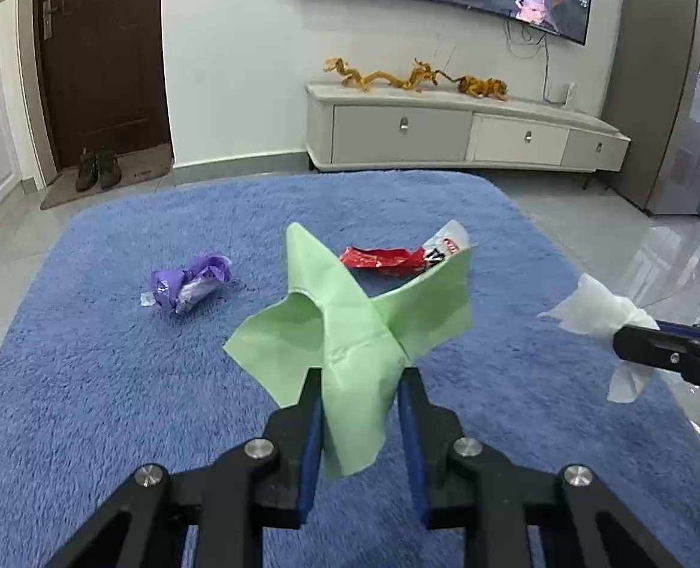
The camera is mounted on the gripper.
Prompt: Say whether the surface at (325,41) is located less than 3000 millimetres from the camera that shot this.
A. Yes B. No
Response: A. Yes

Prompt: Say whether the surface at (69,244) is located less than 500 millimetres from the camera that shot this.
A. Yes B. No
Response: A. Yes

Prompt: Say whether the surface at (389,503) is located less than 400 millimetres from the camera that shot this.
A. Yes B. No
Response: A. Yes

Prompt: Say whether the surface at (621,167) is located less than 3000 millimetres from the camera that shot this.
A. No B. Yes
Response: B. Yes

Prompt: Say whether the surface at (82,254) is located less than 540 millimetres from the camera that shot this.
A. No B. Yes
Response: B. Yes

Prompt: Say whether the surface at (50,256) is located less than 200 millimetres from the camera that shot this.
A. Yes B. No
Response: B. No

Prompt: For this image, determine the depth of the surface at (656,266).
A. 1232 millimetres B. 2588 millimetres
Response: A. 1232 millimetres

